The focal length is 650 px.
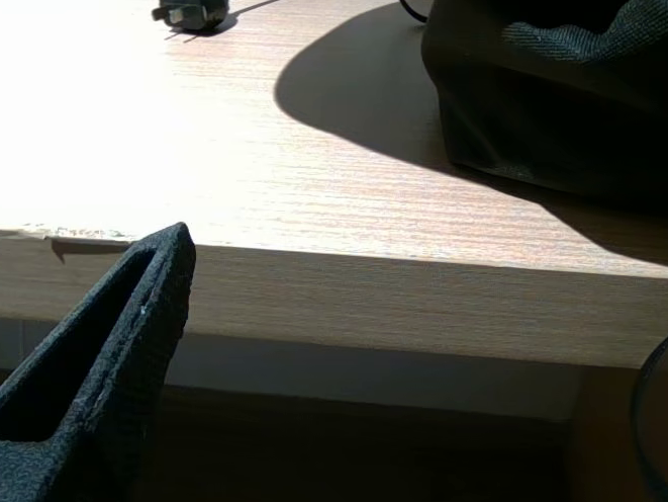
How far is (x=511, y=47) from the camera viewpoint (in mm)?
192

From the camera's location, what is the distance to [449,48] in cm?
21.5

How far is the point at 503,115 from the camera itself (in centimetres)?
21.5

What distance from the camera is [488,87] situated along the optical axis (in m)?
0.212

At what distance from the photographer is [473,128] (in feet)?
0.751

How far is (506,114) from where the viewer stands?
0.213m
